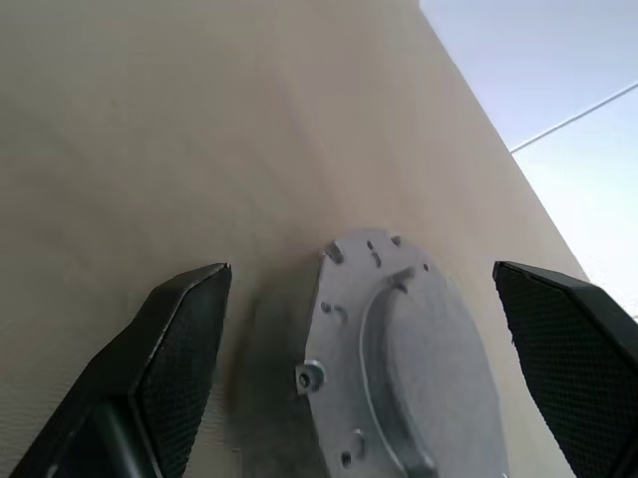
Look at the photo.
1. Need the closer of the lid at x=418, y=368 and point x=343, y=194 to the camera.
the lid at x=418, y=368
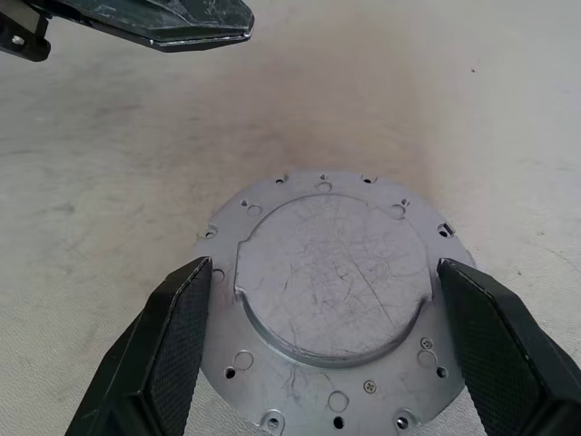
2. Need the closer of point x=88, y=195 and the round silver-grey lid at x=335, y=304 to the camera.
the round silver-grey lid at x=335, y=304
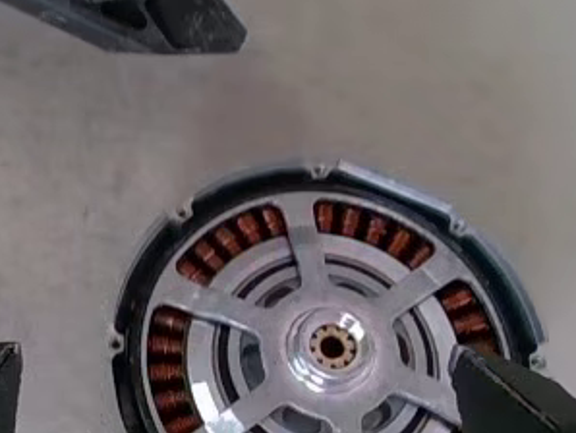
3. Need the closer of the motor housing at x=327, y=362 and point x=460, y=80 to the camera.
the motor housing at x=327, y=362
